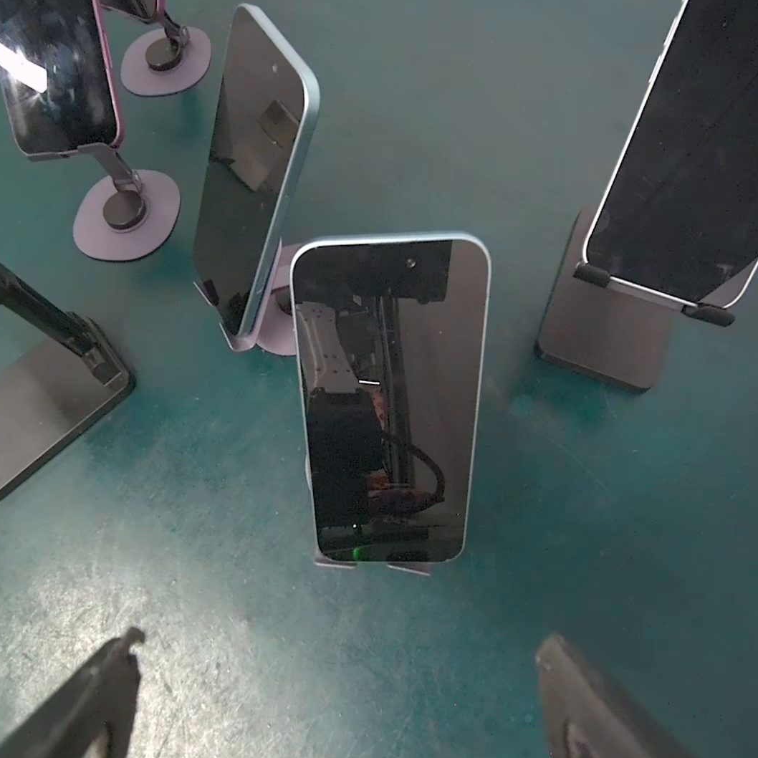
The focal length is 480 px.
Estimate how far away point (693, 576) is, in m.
0.253
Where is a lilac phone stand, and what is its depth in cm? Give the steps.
Location: (129, 211)
Opposite edges: (113, 260), (140, 171)
Size in pixels = sqrt((140 - 113)**2 + (260 - 171)**2) = 93 px
Physical size ~ 7.1 cm
Depth = focal length * physical size / size in pixels = 480 * 7.1 / 93 = 36.6 cm
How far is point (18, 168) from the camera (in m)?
0.408
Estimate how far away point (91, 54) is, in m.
0.291
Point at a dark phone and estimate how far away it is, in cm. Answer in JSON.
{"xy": [43, 11], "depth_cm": 28.6}
